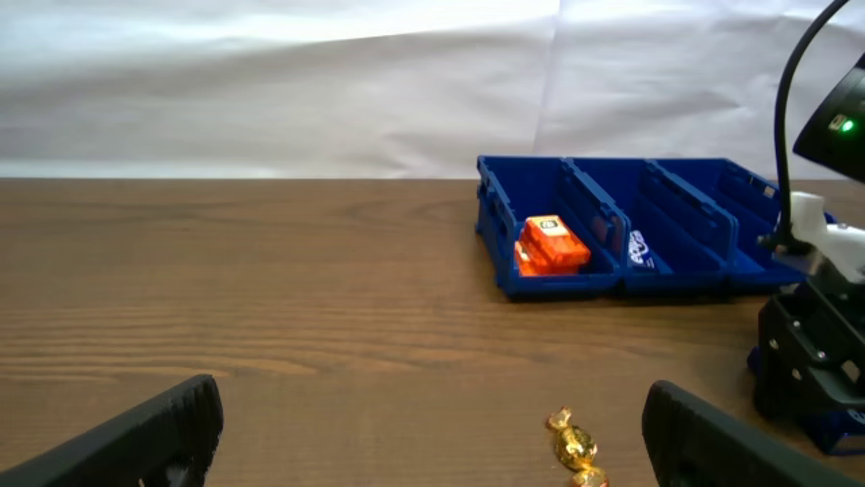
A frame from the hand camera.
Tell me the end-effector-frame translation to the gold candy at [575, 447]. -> Shift 0.084 meters right, 0.150 meters down and 0.114 meters forward.
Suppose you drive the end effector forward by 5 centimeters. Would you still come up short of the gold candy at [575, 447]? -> Yes
